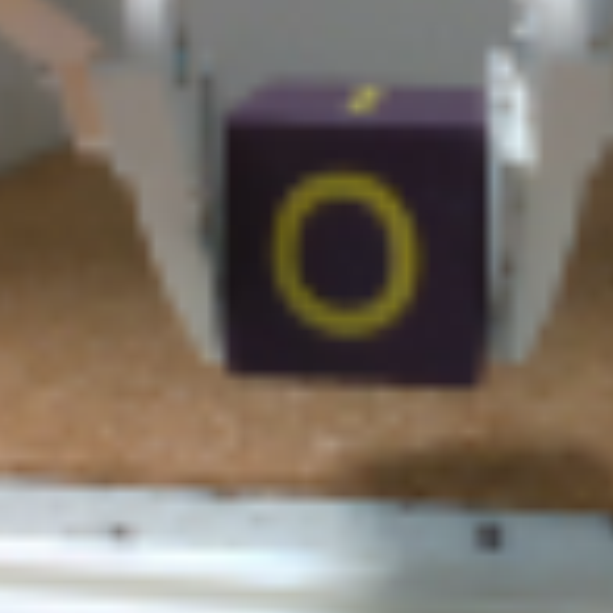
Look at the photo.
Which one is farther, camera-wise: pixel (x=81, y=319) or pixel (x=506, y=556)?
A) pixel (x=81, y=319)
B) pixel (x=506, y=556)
A

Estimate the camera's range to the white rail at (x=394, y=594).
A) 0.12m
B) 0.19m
B

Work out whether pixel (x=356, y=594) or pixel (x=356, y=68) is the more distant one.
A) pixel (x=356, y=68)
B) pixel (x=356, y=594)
A

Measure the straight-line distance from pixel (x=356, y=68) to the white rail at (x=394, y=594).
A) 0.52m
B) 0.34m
B

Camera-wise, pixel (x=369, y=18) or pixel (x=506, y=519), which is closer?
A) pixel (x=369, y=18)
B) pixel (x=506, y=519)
B

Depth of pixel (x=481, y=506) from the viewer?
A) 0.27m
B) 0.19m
B

